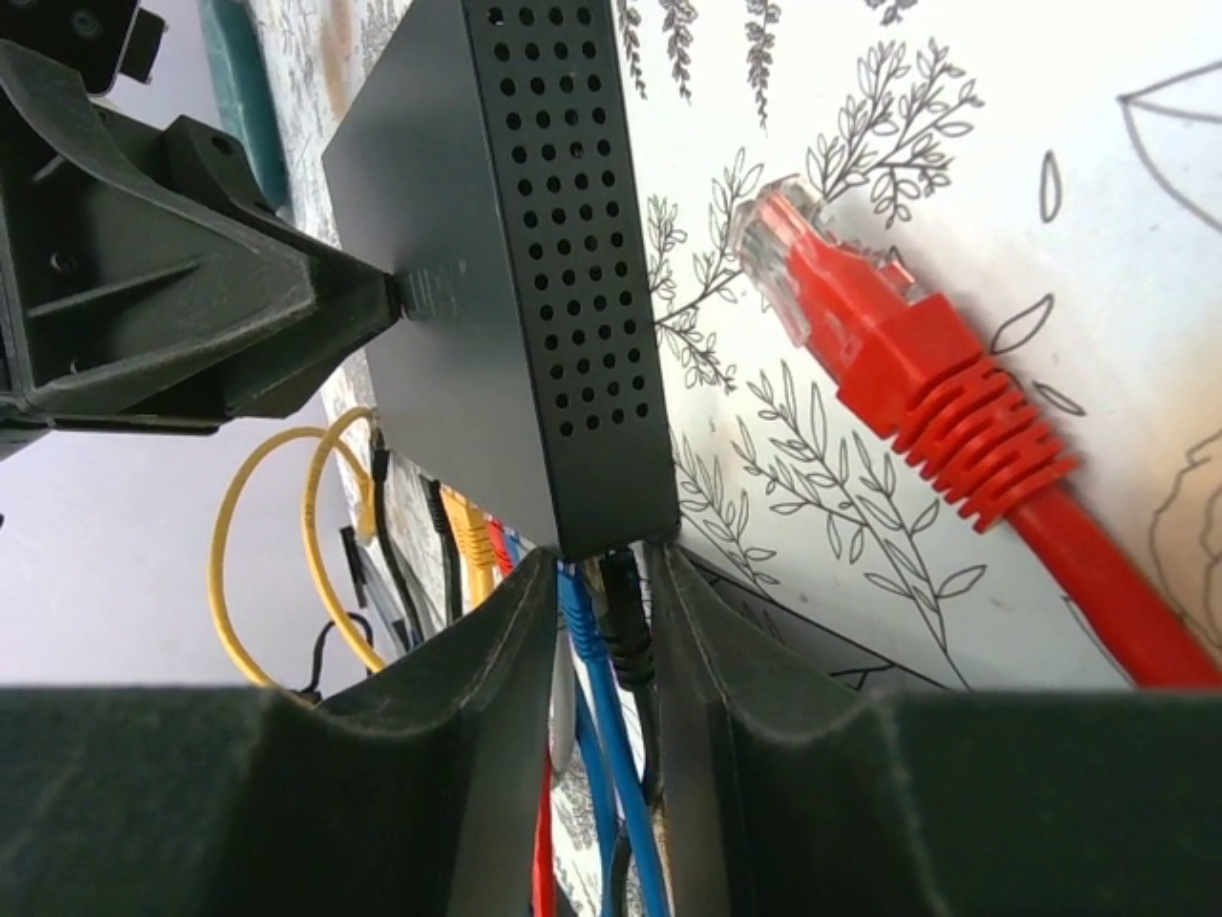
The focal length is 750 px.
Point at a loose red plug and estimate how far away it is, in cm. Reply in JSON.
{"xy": [898, 365], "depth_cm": 7.3}
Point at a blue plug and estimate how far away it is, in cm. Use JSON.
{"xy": [577, 633], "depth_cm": 16.6}
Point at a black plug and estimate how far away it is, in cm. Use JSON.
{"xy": [629, 633], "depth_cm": 15.3}
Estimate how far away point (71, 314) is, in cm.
19.0
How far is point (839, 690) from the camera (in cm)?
7.9
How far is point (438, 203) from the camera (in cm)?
14.5
